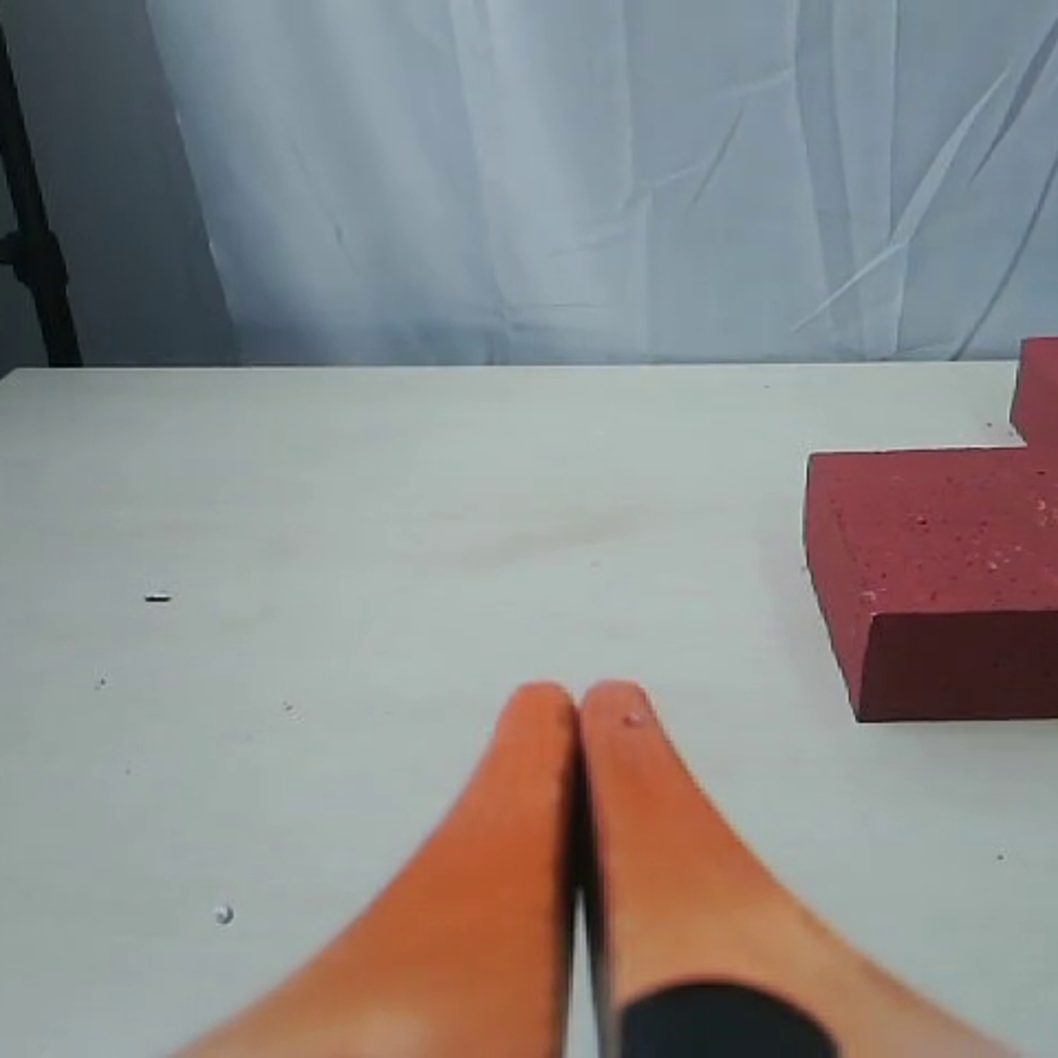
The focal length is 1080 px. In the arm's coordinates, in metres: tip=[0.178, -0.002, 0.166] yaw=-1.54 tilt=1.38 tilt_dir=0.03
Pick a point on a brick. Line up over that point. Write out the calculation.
Brick: at (1034, 583)
Going straight down, the gripper lands: below the image
Error right in the image: about 0.165 m
Error up in the image: about 0.221 m
Image right, in the arm's axes = (cos(yaw), sin(yaw)) = (cos(-1.54), sin(-1.54)) = (0.031, -1.000)
Image up, in the arm's axes = (-sin(yaw), cos(yaw)) = (1.000, 0.031)
Move = error right * image right + error up * image up = 0.165 * (0.031, -1.000) + 0.221 * (1.000, 0.031) = (0.226, -0.158) m
Goal = tip + move = (0.178, -0.002) + (0.226, -0.158) = (0.404, -0.160) m
Length of the move = sqrt(0.226^2 + (-0.158)^2) = 0.276 m
Already lined up (within 0.02 m)? 0.276 >= 0.02, so no
